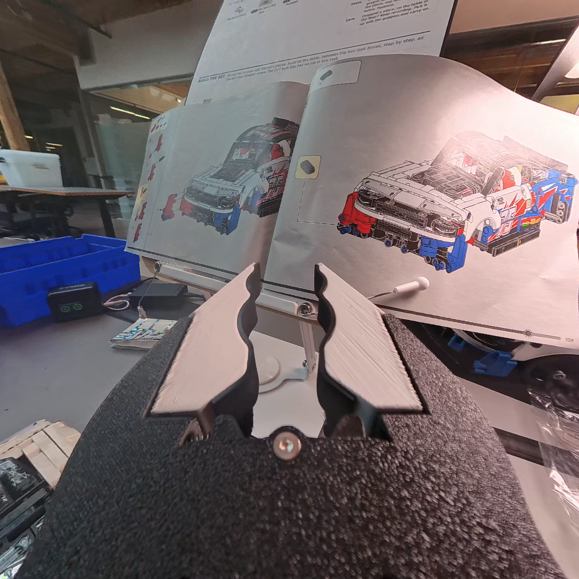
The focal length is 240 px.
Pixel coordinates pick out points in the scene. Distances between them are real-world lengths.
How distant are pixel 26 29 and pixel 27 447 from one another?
6.722 meters

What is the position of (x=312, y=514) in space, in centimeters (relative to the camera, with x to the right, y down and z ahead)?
(0.4, 3.9, 4.2)

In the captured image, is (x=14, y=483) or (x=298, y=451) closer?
(x=298, y=451)

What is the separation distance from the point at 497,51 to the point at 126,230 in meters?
5.891

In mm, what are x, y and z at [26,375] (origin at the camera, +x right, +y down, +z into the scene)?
(-366, 120, 338)

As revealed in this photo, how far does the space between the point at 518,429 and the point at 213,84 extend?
1.799 ft

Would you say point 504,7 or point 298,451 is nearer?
point 298,451

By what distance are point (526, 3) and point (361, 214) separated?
156.62 inches

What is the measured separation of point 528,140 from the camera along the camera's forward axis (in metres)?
0.191

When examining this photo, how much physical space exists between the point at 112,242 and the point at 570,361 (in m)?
0.913

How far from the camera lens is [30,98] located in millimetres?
4725

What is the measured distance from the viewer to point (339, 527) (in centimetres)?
4.1

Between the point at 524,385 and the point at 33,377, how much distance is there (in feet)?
2.167

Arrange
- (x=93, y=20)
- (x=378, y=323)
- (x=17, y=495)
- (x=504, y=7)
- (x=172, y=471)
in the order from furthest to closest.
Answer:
(x=93, y=20)
(x=504, y=7)
(x=17, y=495)
(x=378, y=323)
(x=172, y=471)

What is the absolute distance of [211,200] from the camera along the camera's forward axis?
261 mm

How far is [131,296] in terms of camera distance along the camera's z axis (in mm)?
516

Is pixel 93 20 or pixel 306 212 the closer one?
pixel 306 212

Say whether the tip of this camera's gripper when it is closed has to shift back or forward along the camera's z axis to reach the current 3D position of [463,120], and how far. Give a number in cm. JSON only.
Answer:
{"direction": "forward", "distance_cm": 2.8}

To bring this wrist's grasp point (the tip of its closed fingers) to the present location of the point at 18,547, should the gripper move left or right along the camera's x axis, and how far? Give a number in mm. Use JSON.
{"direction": "left", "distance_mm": 150}

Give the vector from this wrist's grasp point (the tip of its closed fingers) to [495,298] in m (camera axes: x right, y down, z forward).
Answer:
(0.156, 0.021, 0.031)

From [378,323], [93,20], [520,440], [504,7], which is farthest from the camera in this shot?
[93,20]

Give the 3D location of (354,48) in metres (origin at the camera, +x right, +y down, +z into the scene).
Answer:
(0.059, -0.219, 0.221)

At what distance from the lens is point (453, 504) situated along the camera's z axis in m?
0.044

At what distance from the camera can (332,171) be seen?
0.194 m

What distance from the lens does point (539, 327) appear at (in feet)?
0.607

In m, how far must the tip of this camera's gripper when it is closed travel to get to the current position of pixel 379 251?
0.077

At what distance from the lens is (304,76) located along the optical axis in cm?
23.8
